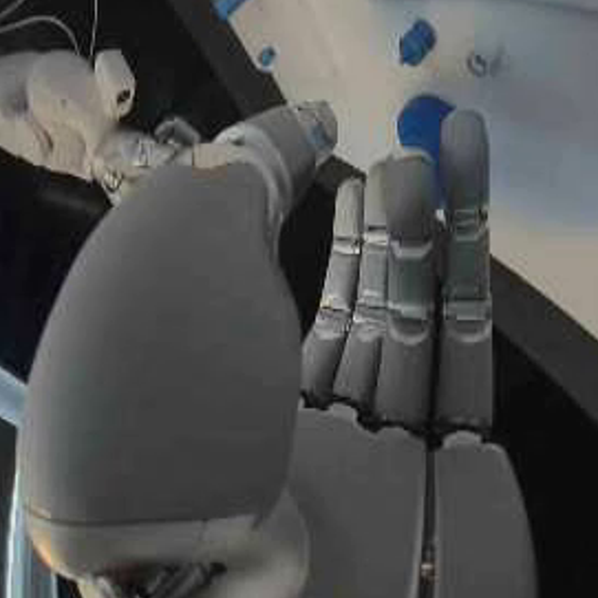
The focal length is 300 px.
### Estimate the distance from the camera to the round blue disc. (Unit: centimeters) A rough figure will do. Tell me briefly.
Roughly 14 cm.

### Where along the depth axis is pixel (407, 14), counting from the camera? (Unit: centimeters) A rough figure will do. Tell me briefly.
It's 11 cm away.

